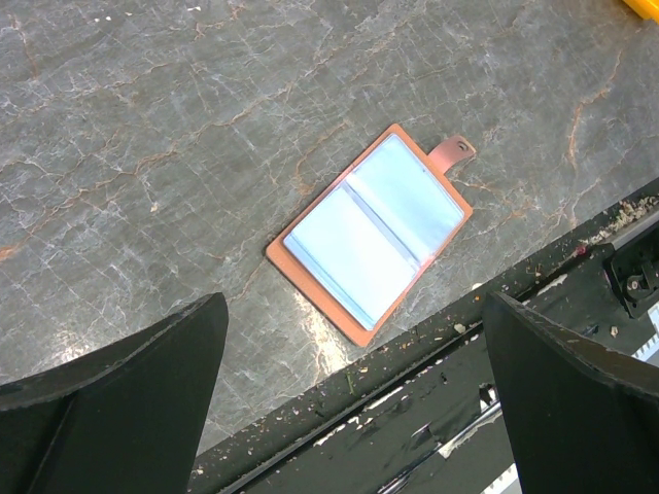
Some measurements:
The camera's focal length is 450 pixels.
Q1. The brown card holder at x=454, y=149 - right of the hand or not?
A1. Yes

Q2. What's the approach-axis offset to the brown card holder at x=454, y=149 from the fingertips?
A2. Around 22.6 centimetres

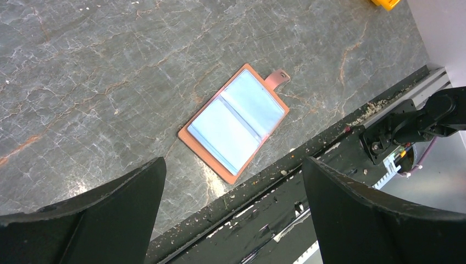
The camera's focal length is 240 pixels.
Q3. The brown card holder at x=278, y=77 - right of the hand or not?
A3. Yes

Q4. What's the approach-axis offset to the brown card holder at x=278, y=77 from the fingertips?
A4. Around 22.1 centimetres

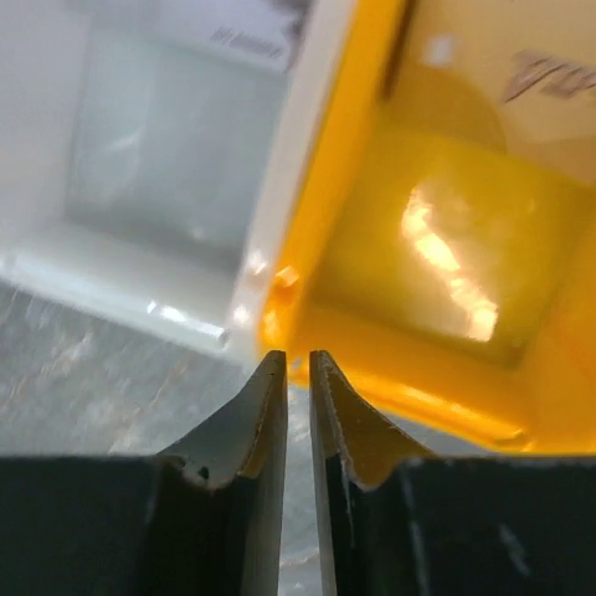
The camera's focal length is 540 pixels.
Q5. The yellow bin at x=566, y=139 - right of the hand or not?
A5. Yes

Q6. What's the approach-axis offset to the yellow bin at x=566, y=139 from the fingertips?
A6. Around 7.3 centimetres

